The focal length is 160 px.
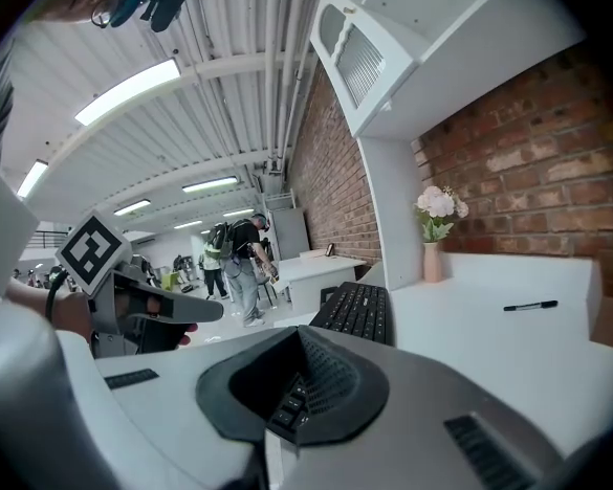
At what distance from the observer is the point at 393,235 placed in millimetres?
453

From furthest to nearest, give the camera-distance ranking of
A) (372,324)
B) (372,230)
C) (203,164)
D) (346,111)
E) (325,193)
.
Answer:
(203,164)
(325,193)
(372,230)
(346,111)
(372,324)

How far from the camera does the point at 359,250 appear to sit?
3.850ft

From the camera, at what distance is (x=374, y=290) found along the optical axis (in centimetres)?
41.5

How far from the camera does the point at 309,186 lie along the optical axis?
216.1 centimetres

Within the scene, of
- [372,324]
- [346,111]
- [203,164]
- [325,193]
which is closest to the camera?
[372,324]

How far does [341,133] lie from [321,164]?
21.30 inches

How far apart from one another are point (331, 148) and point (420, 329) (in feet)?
4.703

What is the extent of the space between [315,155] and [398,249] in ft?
5.264

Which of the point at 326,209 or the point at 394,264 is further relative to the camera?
the point at 326,209

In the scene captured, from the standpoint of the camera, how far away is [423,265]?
0.461 m

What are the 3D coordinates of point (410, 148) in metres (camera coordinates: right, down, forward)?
(0.389, -0.361, 0.484)

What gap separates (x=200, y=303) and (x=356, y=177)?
1.118 m

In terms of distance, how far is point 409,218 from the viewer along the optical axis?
0.465m

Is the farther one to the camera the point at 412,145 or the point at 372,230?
the point at 372,230

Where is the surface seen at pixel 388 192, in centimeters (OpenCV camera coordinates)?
(25.4, -16.4, 45.3)

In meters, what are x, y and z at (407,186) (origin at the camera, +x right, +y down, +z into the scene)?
(0.337, -0.195, 0.469)

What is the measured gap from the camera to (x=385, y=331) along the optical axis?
0.810 ft

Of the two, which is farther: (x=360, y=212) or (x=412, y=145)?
(x=360, y=212)

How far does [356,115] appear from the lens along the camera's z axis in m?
0.386

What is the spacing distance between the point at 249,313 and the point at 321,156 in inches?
82.99

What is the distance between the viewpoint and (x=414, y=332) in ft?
0.828

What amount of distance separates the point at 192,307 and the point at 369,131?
23.05 inches
